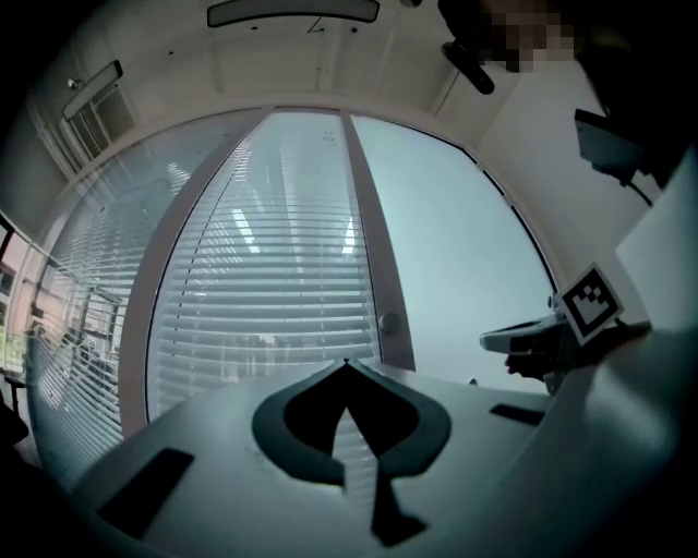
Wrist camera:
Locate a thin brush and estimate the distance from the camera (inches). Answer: not in frame
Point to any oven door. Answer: can't see any oven door
